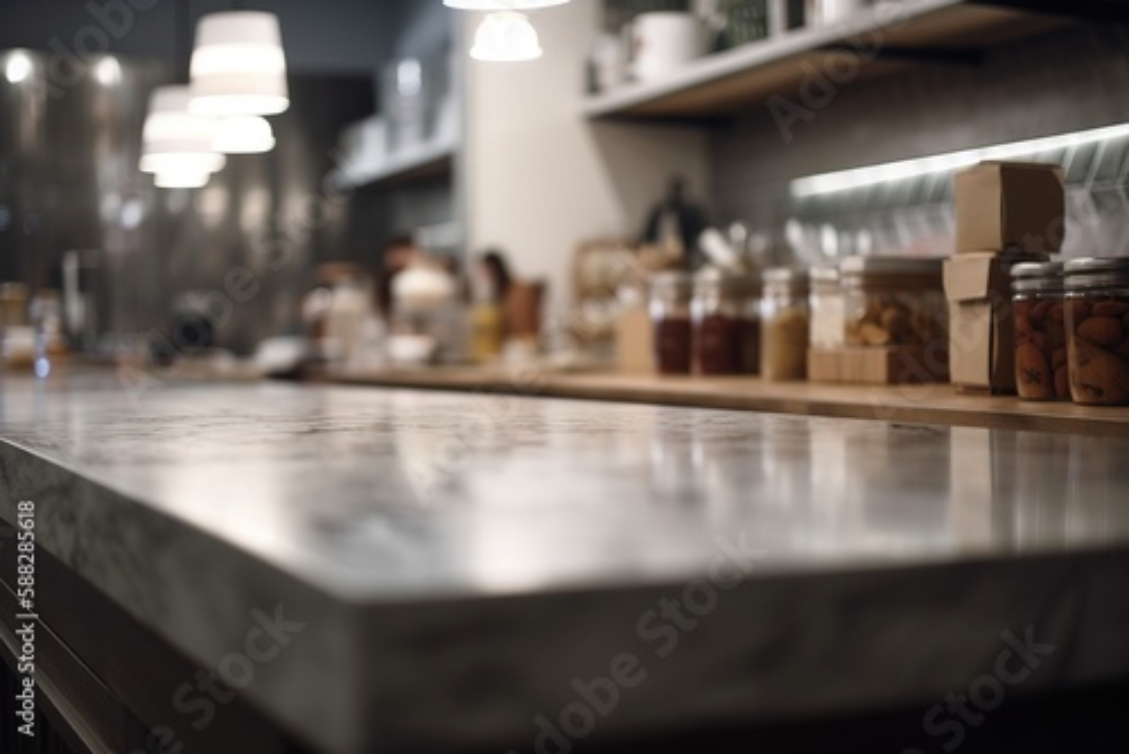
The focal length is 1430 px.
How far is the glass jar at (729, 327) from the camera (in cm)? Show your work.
Edge pixels: (712, 266), (710, 375)
Actual span ≈ 20.2 cm
Span in pixels = √((712 - 710)² + (375 - 266)²) = 109 px
Depth = focal length · actual span / span in pixels = 1430 · 20.2 / 109 = 265.0 cm
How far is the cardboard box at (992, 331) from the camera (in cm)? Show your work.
Edge pixels: (993, 252), (968, 389)
Actual span ≈ 16.5 cm
Span in pixels = √((993 - 968)² + (389 - 252)²) = 139 px
Depth = focal length · actual span / span in pixels = 1430 · 16.5 / 139 = 169.7 cm
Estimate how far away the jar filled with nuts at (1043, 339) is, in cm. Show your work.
Edge pixels: (1035, 261), (1042, 401)
Actual span ≈ 15.2 cm
Span in pixels = √((1042 - 1035)² + (401 - 261)²) = 140 px
Depth = focal length · actual span / span in pixels = 1430 · 15.2 / 140 = 155.3 cm
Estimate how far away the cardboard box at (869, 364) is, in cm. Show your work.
Edge pixels: (808, 367), (948, 363)
Actual span ≈ 20.3 cm
Span in pixels = √((948 - 808)² + (367 - 363)²) = 140 px
Depth = focal length · actual span / span in pixels = 1430 · 20.3 / 140 = 207.3 cm
